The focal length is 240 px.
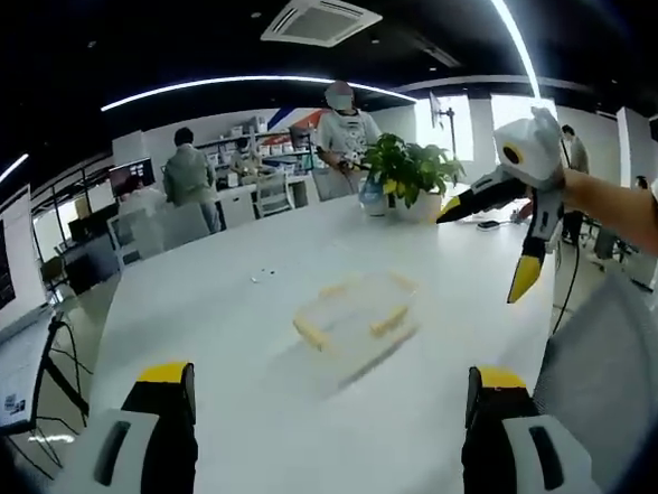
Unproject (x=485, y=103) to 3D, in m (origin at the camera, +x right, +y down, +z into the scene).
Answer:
(3.266, -3.106, 3.513)

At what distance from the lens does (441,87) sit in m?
4.106

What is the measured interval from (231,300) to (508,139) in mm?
555

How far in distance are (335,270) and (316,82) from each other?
5.468m

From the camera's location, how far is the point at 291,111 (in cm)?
514.8

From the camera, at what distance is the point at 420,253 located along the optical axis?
601 mm

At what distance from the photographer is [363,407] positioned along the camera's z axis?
230 millimetres

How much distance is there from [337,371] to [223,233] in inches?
36.03

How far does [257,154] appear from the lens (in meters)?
4.666

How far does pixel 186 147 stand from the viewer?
2130 mm

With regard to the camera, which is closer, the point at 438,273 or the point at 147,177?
the point at 438,273

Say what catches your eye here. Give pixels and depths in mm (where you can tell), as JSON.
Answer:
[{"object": "plant", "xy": [407, 166], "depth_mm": 769}, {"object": "clear container", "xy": [355, 315]}]

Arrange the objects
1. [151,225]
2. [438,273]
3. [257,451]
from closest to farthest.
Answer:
[257,451] < [438,273] < [151,225]

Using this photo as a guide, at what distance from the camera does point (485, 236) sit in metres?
0.661

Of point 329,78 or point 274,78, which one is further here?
point 329,78

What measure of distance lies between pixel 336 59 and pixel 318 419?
5.095 m

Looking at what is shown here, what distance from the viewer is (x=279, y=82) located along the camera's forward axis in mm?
4191

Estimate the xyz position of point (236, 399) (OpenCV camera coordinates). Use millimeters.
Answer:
(-124, 199, 249)
